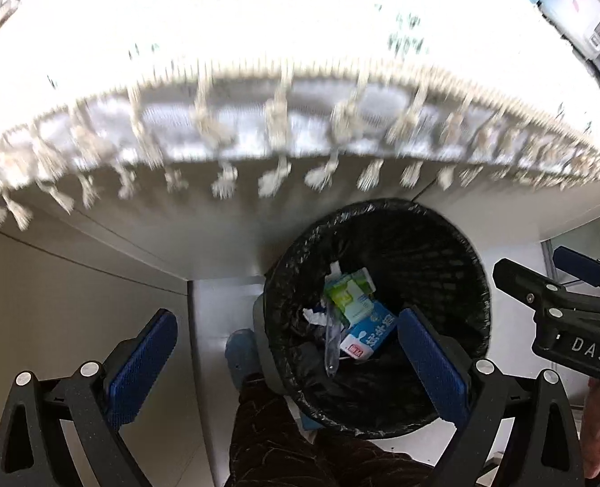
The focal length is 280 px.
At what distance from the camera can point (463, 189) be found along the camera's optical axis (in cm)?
29.3

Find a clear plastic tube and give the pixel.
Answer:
(332, 345)

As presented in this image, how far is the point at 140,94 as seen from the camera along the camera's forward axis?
8.4 centimetres

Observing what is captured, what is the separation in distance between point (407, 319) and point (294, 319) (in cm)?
19.4

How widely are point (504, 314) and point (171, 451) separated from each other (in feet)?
4.398

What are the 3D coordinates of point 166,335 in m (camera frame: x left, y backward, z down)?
(0.052, -0.096, 0.037)

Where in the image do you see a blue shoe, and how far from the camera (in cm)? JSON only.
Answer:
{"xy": [241, 350], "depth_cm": 82.4}

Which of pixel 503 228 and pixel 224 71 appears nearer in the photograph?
pixel 224 71

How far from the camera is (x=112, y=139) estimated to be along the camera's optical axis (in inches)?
3.86

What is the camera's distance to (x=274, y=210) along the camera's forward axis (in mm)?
308

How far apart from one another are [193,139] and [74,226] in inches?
11.18

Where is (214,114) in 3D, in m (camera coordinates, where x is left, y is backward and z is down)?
(0.035, -0.102, -0.054)

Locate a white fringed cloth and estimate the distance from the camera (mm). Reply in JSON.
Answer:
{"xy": [288, 77], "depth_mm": 91}

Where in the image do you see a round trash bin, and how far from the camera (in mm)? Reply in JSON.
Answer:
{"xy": [378, 207], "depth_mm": 300}

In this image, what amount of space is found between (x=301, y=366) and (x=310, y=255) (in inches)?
4.91

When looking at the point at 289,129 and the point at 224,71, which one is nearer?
the point at 224,71

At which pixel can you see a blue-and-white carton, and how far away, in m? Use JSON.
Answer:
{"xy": [372, 330], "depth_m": 0.479}

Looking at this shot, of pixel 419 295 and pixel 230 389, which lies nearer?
pixel 419 295

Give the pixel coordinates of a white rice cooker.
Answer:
(579, 5)

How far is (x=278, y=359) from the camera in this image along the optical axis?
0.258 meters

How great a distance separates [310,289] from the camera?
0.990ft

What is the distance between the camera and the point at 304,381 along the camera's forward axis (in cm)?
27.2

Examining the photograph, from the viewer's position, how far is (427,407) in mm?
274
